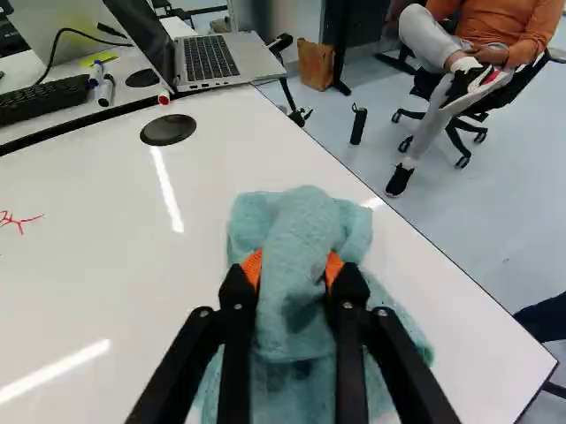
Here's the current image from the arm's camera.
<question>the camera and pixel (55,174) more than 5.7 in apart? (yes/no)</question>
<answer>yes</answer>
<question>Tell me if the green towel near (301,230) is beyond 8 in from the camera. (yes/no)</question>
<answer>no</answer>
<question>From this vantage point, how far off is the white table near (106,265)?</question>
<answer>8.5 in</answer>
